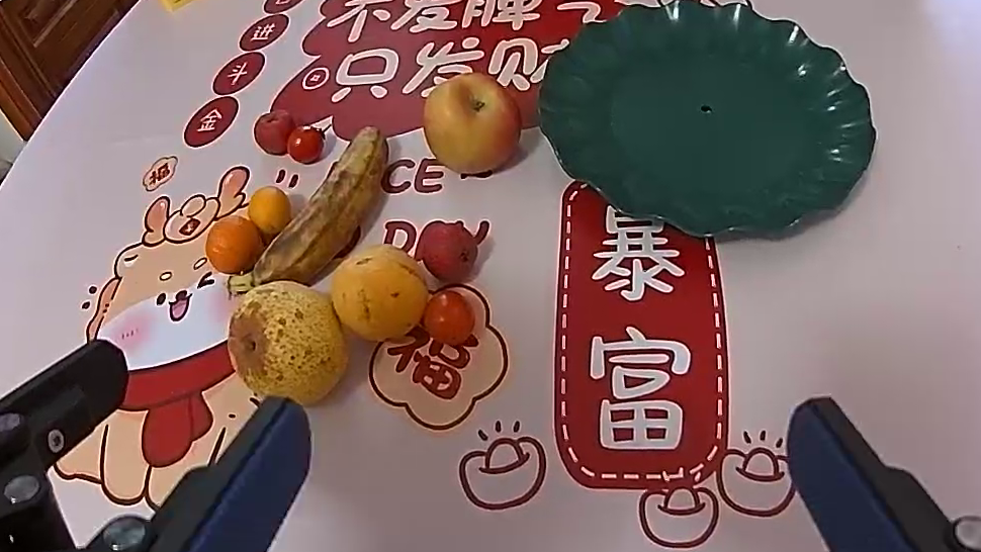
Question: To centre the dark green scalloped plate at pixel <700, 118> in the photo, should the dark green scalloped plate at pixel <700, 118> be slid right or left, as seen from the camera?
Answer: Left.

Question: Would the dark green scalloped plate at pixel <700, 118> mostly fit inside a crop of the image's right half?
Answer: Yes.

